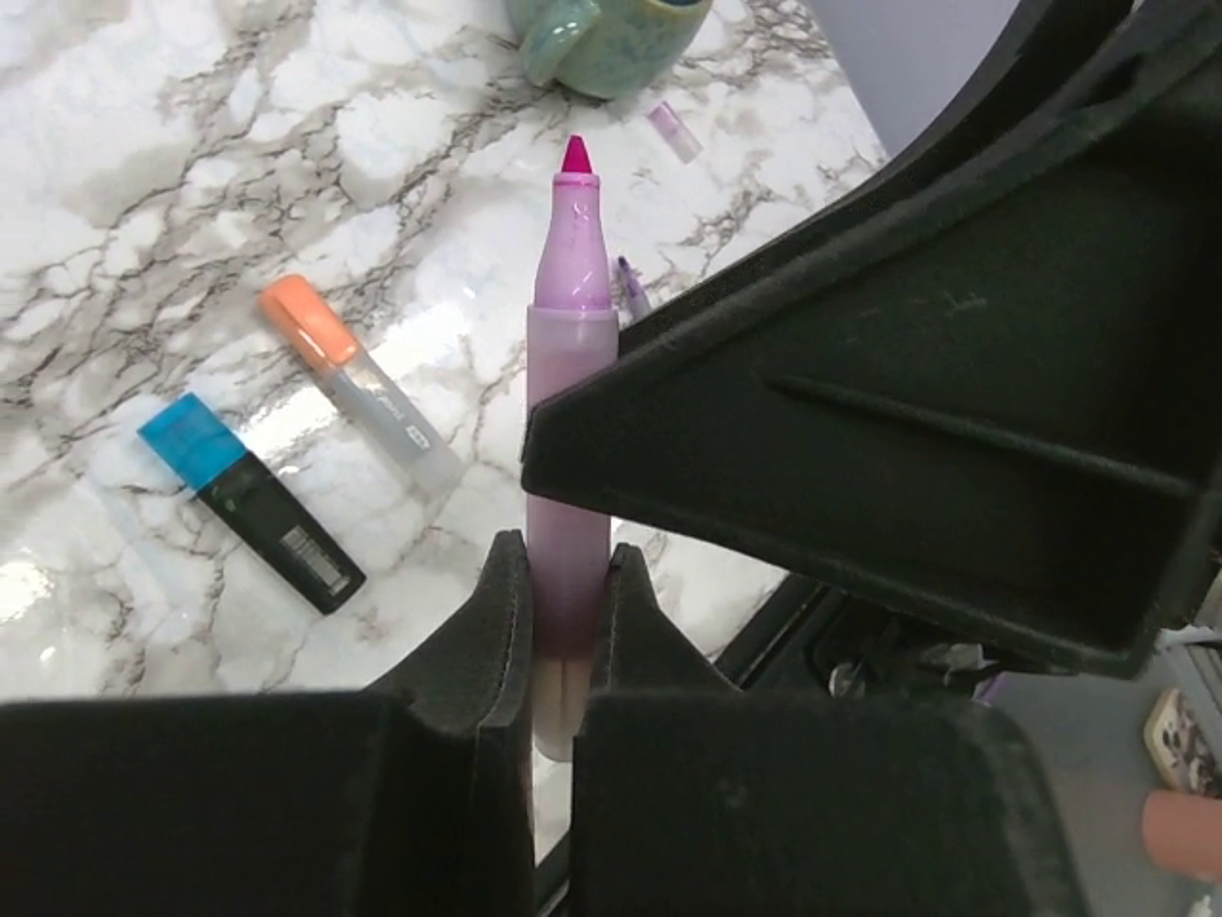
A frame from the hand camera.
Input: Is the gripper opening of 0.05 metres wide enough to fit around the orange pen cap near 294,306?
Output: Yes
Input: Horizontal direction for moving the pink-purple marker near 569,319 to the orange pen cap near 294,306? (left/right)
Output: left
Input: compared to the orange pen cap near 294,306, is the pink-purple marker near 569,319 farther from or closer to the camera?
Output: closer
